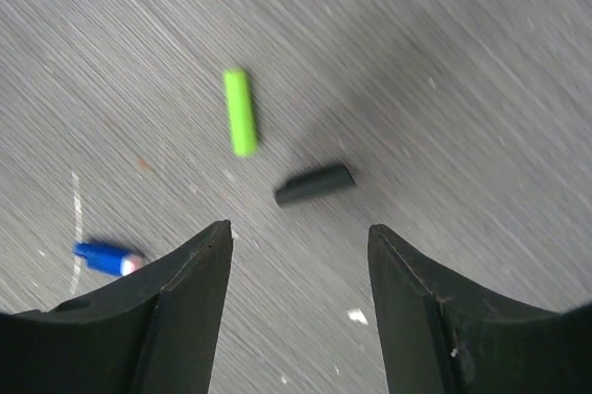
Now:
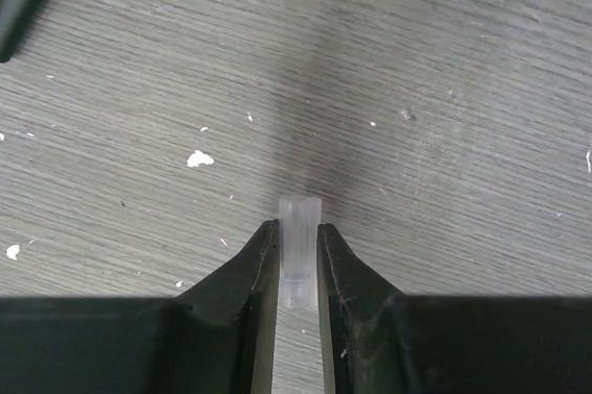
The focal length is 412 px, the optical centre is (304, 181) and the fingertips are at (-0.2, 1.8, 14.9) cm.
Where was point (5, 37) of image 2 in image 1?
[294, 197]
